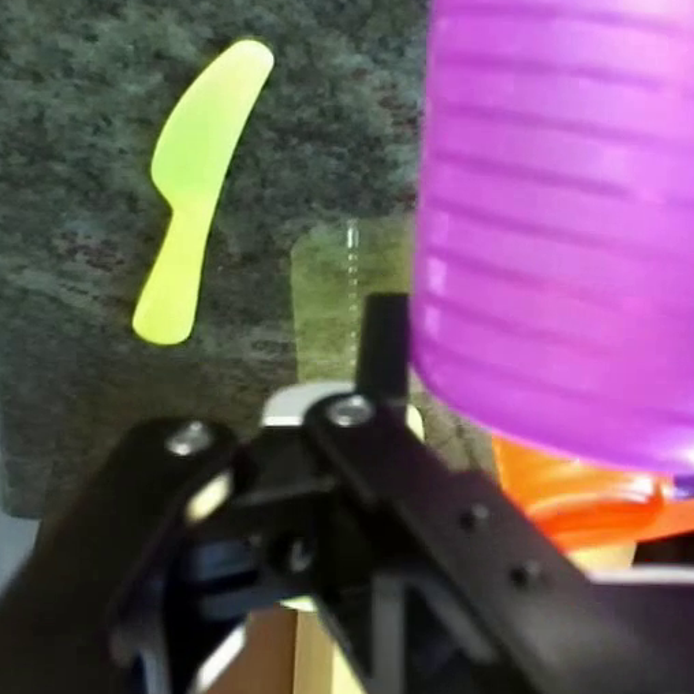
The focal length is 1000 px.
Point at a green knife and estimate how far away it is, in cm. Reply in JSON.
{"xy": [200, 187], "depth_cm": 32.4}
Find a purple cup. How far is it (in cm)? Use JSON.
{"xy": [650, 119], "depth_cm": 11.8}
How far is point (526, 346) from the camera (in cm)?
13.3
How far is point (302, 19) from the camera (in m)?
0.265
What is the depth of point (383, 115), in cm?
29.8
